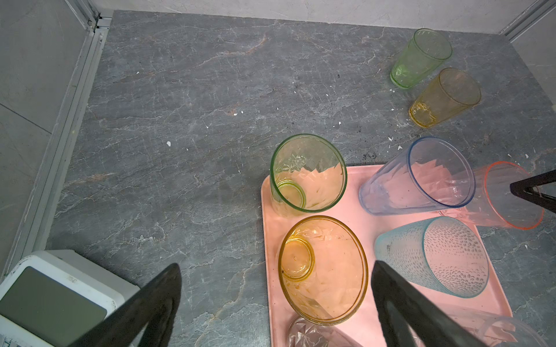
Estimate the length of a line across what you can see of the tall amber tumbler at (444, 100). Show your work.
Physical size ≈ 7.3 cm
Edge pixels: (428, 85), (457, 113)
Apparent size = √((457 − 428)² + (113 − 85)²) = 40 px
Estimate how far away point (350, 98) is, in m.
0.436
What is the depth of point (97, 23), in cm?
45.4
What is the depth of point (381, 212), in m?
0.318
